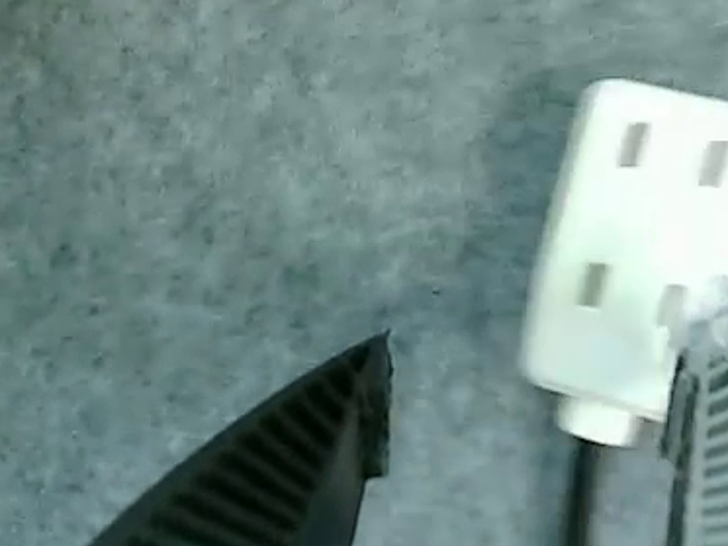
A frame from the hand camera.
Identify whichever of the outlet socket at <654, 239> and pixel <247, 87> lies farther from the camera. Answer: pixel <247, 87>
Distance of pixel <439, 91> relative to the outlet socket at <654, 239> in inches? Just the number. Answer: 1.9
For the log: distance between pixel <175, 38> and pixel <719, 525> in inches? Just the number. Answer: 5.2
